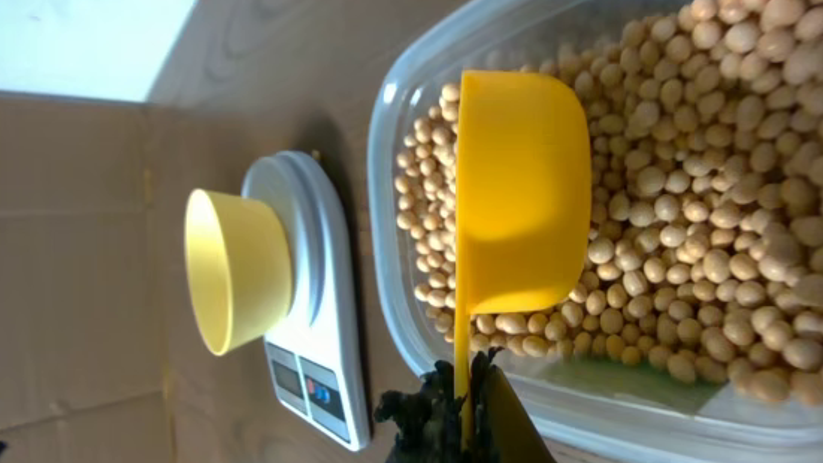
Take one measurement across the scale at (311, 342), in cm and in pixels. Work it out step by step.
Actual size ~ 21.7 cm
Edges: (286, 153), (326, 433)
Size in the image = sqrt((326 - 286)**2 + (433 - 153)**2) = 283 px
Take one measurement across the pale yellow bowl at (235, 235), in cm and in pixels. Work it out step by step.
Actual size ~ 10.2 cm
Edges: (238, 196), (238, 345)
Size in the image = 345 - 196 = 149 px
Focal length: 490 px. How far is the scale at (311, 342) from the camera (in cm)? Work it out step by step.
Depth = focal length * actual size / size in the image = 490 * 21.7 / 283 = 37.6 cm
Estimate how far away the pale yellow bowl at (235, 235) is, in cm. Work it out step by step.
Depth = focal length * actual size / size in the image = 490 * 10.2 / 149 = 33.5 cm
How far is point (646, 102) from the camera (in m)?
0.13
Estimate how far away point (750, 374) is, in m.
0.11
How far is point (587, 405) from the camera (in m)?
0.12
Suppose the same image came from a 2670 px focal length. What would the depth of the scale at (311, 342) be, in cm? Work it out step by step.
Depth = focal length * actual size / size in the image = 2670 * 21.7 / 283 = 204.7 cm
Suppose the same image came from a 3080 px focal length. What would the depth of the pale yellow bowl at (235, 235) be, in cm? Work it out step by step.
Depth = focal length * actual size / size in the image = 3080 * 10.2 / 149 = 210.8 cm
